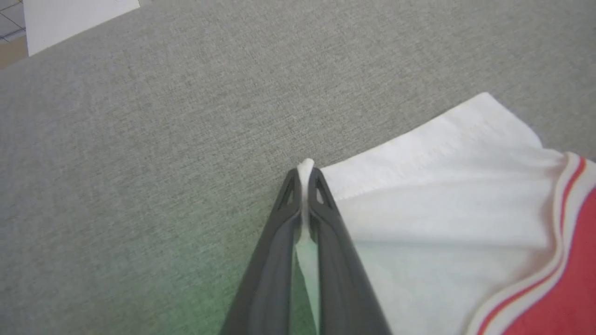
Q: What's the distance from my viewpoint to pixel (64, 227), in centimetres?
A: 9.1 cm or so.
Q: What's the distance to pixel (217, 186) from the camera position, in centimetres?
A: It's about 9.6 cm away.
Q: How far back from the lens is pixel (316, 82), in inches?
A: Looks like 4.4 in.
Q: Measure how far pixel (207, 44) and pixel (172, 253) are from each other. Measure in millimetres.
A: ~103 mm
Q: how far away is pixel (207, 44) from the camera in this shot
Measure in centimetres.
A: Around 11.8 cm.
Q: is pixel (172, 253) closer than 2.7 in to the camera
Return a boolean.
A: False
